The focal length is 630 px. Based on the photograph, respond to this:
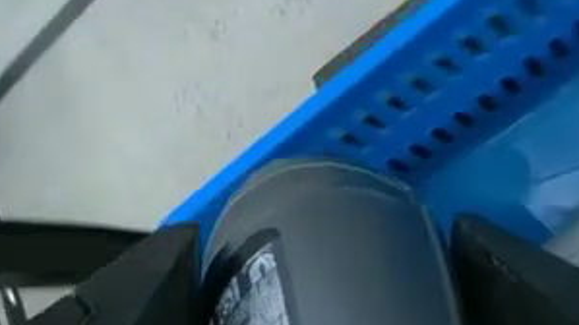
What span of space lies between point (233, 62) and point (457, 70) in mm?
1154

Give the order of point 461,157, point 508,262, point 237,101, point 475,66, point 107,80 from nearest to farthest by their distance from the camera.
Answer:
point 508,262 < point 475,66 < point 461,157 < point 237,101 < point 107,80

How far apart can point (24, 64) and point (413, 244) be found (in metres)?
1.762

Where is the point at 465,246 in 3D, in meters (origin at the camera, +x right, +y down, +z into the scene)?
(0.027, 0.013, 0.100)

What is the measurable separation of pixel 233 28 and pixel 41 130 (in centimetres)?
63.3

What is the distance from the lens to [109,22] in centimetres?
150.4

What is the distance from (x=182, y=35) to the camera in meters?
1.361

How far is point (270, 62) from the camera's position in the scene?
4.003 ft

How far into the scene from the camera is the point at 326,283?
3.42 inches

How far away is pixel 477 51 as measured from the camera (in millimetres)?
139

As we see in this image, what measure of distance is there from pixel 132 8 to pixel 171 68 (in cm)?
21.9

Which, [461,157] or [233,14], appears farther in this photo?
[233,14]

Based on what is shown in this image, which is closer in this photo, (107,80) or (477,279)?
(477,279)

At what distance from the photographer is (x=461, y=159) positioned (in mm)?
174

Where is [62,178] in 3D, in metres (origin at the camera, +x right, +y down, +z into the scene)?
(-0.553, 0.039, 1.512)

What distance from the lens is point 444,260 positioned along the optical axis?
9.6 centimetres

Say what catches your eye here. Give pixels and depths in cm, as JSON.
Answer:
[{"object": "small dark bottle", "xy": [320, 295], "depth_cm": 8.6}]

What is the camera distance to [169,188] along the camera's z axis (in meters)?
1.316
